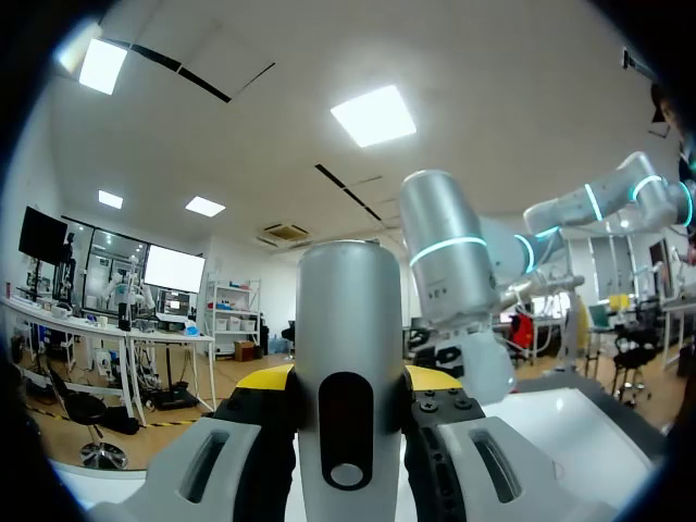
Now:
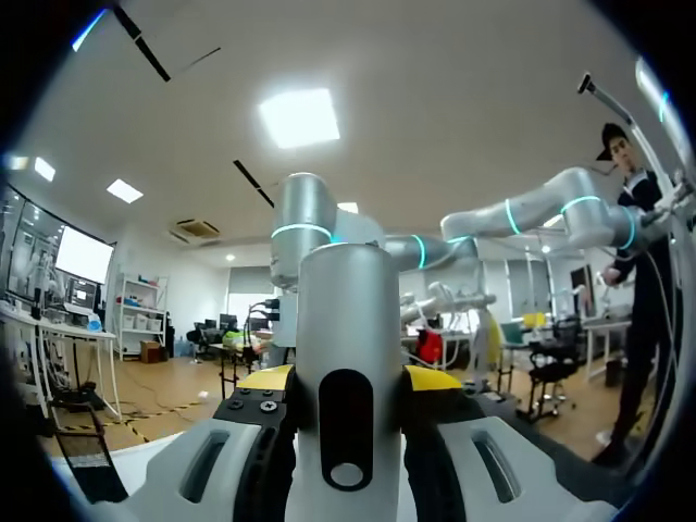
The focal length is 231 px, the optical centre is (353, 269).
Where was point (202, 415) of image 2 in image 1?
hidden
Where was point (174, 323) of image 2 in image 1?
[268, 323]
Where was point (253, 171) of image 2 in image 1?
[337, 172]
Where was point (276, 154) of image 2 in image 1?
[358, 154]
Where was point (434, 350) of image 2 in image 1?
[526, 336]
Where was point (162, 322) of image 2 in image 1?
[256, 322]
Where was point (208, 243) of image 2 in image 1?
[297, 244]
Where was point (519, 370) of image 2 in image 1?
[604, 356]
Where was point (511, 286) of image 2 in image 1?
[596, 266]
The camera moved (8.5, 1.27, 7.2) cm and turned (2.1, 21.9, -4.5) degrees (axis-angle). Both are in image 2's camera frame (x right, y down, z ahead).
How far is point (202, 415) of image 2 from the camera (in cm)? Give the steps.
Match in image 1: hidden, so can't triangulate
Estimated depth ≈ 153.2 cm
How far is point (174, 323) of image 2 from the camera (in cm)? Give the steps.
Match in image 1: (268, 323)
Lens distortion: too large to triangulate
Estimated depth ≈ 378.0 cm
